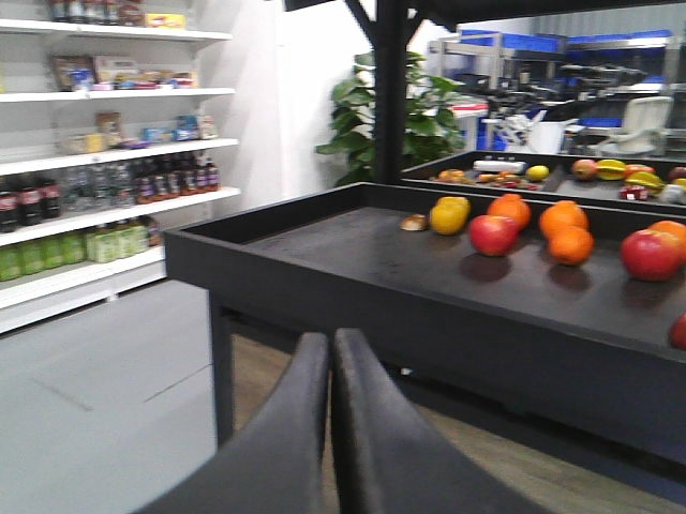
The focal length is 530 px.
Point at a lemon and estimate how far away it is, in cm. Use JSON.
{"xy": [539, 171], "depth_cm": 188.9}
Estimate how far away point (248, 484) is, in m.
0.06
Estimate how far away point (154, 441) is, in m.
1.63
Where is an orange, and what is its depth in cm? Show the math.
Position in the image: (570, 245)
Edges: (570, 226), (570, 265)
Size in pixels = 265 - 226 = 39 px
True size ≈ 7.6 cm
Distance = focal length * true size / size in pixels = 530 * 7.6 / 39 = 103.3 cm
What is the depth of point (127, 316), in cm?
255.5
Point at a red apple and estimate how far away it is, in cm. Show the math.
Position in the image: (491, 232)
Edges: (470, 235), (517, 235)
Size in pixels = 517 - 470 = 47 px
True size ≈ 9.3 cm
Distance = focal length * true size / size in pixels = 530 * 9.3 / 47 = 104.9 cm
